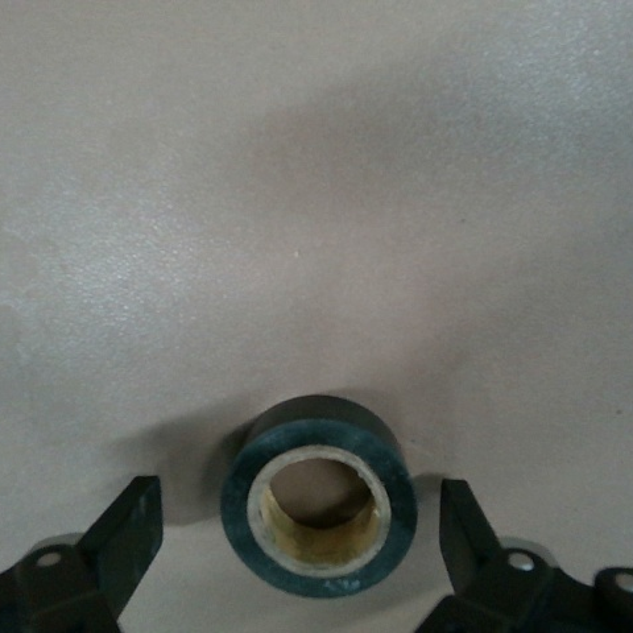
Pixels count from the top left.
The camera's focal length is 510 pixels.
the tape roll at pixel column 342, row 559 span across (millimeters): 50
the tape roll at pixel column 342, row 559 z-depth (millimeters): 137
